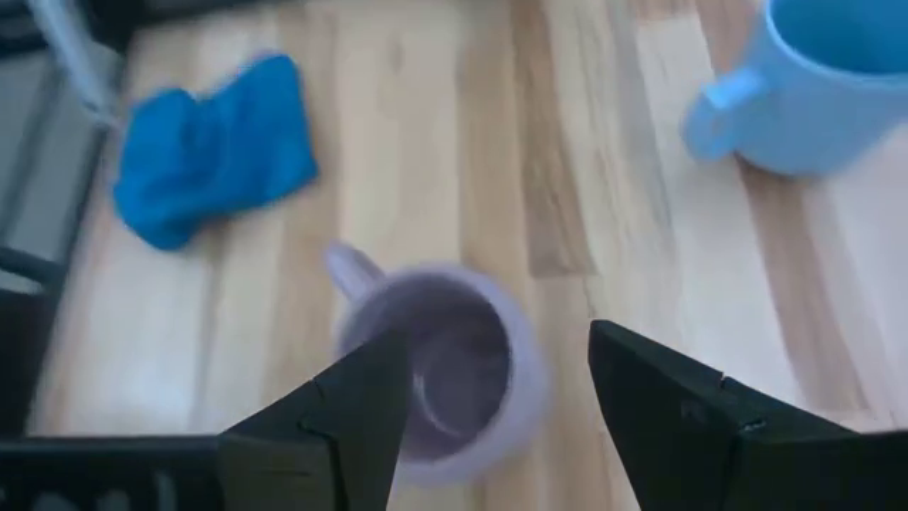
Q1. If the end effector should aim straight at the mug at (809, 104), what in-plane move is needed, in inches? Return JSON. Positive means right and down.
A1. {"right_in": 6.0, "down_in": -1.9}

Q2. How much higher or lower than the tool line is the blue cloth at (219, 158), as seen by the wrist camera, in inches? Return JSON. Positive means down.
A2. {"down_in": -0.2}

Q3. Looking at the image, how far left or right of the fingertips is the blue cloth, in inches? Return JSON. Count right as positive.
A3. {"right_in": -7.4}

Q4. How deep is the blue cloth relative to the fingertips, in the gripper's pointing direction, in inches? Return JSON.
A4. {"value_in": 9.8}

